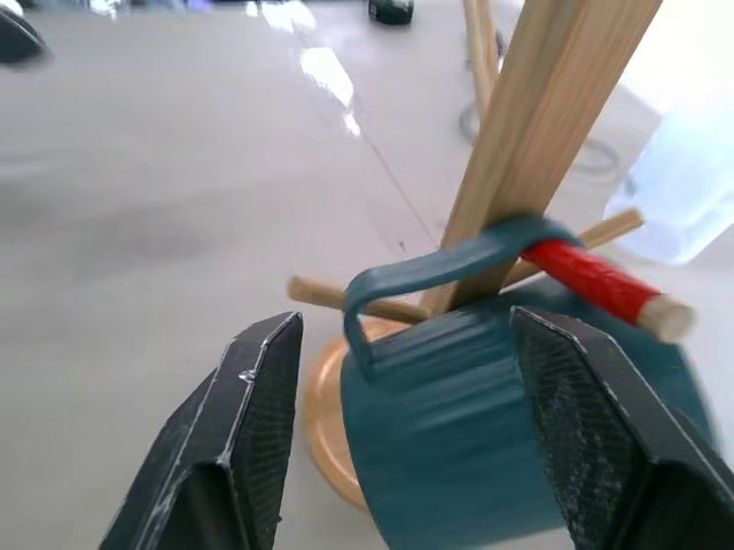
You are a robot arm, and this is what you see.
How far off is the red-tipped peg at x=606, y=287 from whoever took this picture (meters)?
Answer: 0.111 m
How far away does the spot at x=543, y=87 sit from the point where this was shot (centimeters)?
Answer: 12.1 cm
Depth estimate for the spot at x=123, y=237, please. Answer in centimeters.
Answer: 33.5 cm
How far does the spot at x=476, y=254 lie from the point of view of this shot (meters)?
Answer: 0.139 m
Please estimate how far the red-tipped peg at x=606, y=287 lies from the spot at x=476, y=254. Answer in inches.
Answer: 1.5 in
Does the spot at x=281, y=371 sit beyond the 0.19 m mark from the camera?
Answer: no
